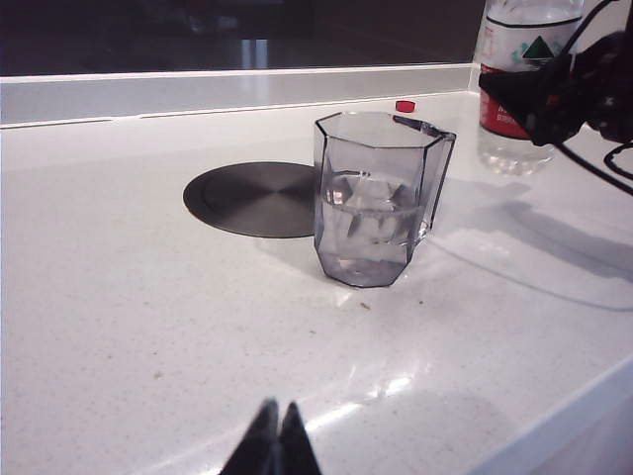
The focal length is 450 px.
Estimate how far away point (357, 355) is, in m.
0.251
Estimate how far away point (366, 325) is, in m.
0.275
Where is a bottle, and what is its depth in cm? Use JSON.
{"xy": [505, 117], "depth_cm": 36.8}
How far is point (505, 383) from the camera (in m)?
0.243
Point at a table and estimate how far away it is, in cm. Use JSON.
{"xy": [120, 298], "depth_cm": 27.9}
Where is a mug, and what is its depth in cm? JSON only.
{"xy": [381, 198], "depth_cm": 27.1}
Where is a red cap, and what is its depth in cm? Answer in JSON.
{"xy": [405, 105], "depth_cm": 78.3}
